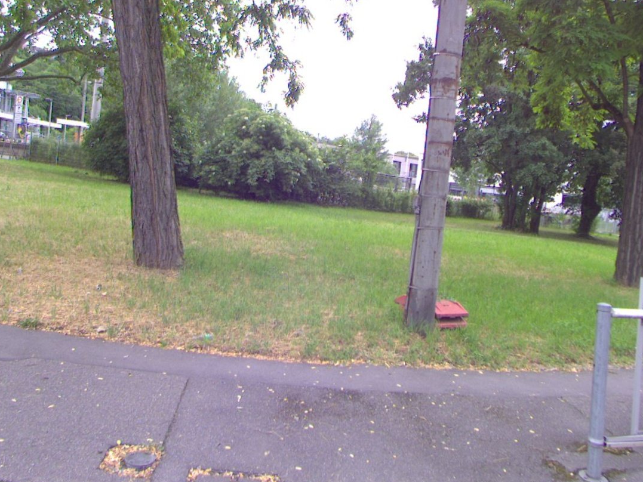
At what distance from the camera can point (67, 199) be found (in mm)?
13120

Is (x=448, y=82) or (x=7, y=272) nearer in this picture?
(x=448, y=82)

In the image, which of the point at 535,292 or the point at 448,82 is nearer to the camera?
the point at 448,82

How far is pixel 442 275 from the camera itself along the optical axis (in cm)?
596

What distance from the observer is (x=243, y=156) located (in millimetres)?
23662

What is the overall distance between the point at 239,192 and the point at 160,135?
754 inches

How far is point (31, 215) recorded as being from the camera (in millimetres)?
10254

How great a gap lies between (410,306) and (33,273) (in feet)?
13.2

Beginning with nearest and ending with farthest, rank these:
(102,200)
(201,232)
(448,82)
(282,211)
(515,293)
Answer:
(448,82) < (515,293) < (201,232) < (102,200) < (282,211)

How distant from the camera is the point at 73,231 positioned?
9.05 meters

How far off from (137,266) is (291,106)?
5.75 m

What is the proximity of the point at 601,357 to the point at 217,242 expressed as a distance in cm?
625

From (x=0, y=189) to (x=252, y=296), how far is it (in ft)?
34.4

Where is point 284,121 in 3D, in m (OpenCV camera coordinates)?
(-1.59, -4.93, 24.92)

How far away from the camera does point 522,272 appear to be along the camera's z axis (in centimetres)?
1171

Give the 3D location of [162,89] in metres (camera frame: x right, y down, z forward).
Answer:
(-1.87, -1.72, 6.80)

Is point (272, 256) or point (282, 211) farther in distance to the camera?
point (282, 211)

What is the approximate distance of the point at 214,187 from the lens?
26385mm

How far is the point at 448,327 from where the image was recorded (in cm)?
585

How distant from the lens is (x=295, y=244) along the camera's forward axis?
1115 cm

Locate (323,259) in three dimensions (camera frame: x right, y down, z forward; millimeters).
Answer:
(28, 298, 9797)

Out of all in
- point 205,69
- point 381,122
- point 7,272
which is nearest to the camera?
point 7,272

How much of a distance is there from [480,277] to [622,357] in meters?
3.75
